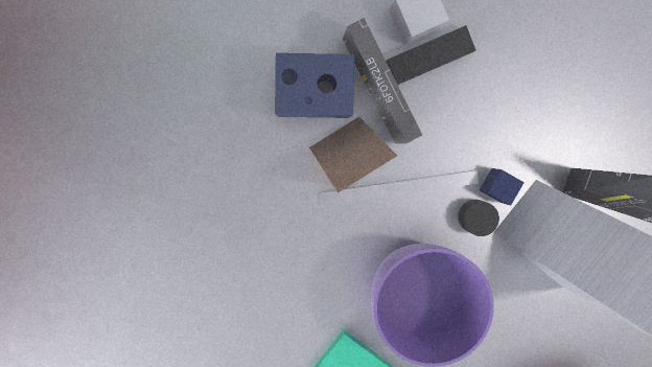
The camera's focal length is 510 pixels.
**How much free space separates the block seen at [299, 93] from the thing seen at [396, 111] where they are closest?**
0.5 cm

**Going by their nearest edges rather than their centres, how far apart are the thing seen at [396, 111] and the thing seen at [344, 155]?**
1.6 cm

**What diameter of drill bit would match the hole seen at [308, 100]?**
0.7 cm

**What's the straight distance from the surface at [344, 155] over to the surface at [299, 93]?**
6.9 cm

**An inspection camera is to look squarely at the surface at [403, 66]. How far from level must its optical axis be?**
90 degrees

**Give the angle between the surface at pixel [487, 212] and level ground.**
0 degrees

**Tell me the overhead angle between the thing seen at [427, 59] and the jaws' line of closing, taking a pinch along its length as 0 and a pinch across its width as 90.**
24 degrees

